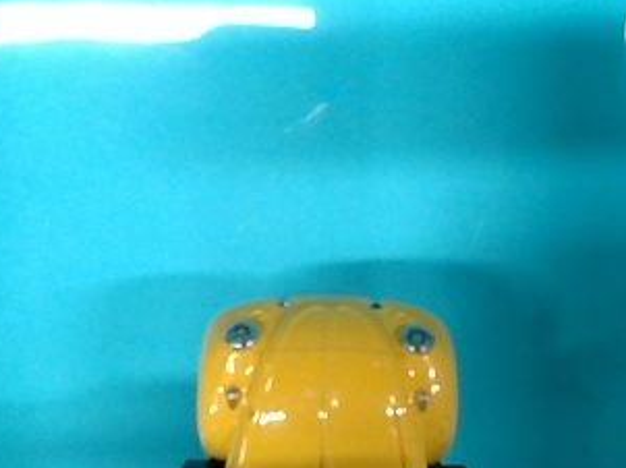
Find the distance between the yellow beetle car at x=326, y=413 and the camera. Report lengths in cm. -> 13.4 cm.
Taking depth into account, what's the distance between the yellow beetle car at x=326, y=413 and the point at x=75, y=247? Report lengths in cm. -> 9.2 cm.
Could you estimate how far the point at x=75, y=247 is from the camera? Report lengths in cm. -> 19.9 cm.
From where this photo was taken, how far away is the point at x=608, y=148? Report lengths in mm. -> 189 mm.
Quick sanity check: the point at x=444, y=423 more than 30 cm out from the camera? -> Nope.
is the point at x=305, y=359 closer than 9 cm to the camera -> Nope.
